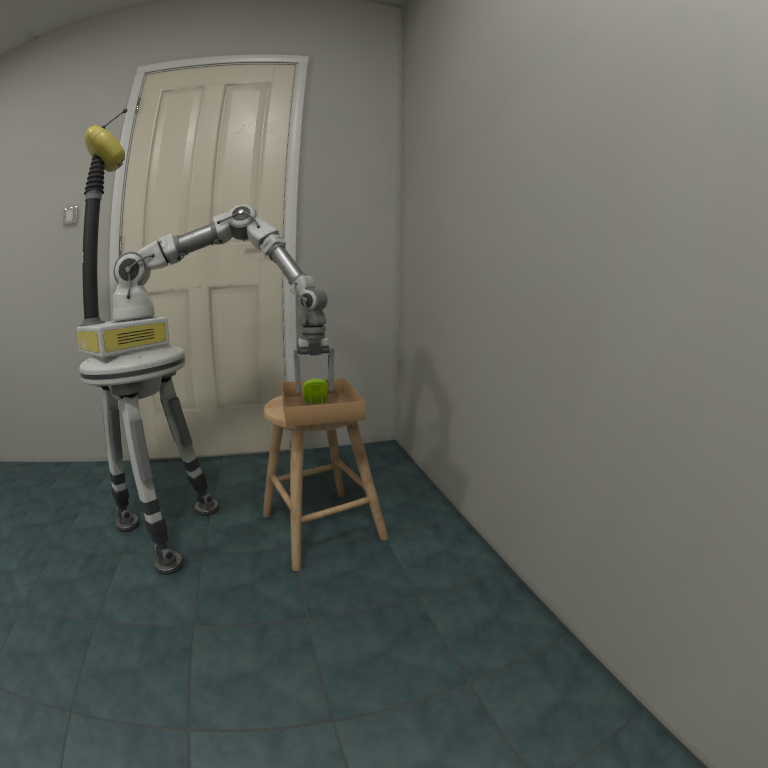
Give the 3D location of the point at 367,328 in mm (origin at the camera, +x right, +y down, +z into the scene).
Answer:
(-79, -267, 1670)

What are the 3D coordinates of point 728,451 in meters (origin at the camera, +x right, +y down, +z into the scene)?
(0.533, 0.104, 0.348)

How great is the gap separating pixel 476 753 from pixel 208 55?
263.7cm

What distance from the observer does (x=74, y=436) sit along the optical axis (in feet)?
4.274

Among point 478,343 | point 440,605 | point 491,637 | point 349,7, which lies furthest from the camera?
point 349,7

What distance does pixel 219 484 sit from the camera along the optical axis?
1335mm

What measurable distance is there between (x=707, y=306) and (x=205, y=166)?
1.795 metres

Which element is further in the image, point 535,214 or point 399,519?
point 399,519

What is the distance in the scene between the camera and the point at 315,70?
123.4cm

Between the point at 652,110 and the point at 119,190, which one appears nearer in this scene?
the point at 652,110

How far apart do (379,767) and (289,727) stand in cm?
19.3

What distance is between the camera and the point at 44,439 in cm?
123.6

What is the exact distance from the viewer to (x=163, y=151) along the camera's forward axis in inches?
45.04

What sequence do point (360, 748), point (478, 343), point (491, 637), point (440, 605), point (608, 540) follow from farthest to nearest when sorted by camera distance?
point (478, 343)
point (440, 605)
point (491, 637)
point (608, 540)
point (360, 748)

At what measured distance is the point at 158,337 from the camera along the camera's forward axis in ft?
2.727

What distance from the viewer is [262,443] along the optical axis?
5.405 feet

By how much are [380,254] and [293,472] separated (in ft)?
3.701

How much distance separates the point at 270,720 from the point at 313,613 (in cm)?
32.6

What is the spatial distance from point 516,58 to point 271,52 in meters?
1.298

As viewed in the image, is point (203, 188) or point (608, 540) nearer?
point (608, 540)

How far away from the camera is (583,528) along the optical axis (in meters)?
0.657

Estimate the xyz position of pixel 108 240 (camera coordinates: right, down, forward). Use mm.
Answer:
(-1265, -659, 1166)

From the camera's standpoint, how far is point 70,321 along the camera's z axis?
118.5 centimetres
